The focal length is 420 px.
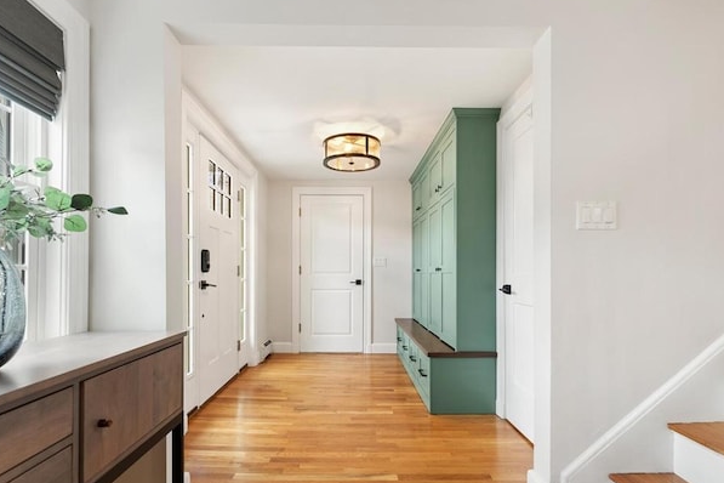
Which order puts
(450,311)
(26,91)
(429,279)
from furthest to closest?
(429,279), (450,311), (26,91)

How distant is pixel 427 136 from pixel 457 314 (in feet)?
4.92

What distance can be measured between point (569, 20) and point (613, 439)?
172 centimetres

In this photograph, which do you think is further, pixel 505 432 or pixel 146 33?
pixel 505 432

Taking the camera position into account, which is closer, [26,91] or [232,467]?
[26,91]

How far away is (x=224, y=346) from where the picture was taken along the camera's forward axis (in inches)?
142

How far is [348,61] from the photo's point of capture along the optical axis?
225cm

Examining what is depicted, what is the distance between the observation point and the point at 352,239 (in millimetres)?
5230

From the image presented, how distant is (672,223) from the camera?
68.9 inches

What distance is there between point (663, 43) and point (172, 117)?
2055mm

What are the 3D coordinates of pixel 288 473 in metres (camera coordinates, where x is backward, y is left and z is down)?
(-2.10, 0.37, 1.16)

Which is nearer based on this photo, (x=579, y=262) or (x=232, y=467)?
(x=579, y=262)

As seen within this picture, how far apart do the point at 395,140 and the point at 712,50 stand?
2183 mm

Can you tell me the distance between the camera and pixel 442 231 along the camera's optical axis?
350cm

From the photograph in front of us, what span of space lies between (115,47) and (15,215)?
1.02m

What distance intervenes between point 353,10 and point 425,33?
310 mm

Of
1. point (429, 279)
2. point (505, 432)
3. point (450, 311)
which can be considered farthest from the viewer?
point (429, 279)

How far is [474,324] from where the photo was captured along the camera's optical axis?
298 cm

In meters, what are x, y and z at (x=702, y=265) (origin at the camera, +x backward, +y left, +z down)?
(-1.75, -1.39, 0.10)

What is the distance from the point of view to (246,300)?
4405mm

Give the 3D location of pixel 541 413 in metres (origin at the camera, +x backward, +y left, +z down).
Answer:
(-1.79, -0.75, 0.72)

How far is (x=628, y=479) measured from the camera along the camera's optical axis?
166 centimetres

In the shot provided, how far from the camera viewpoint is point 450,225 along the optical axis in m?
3.22
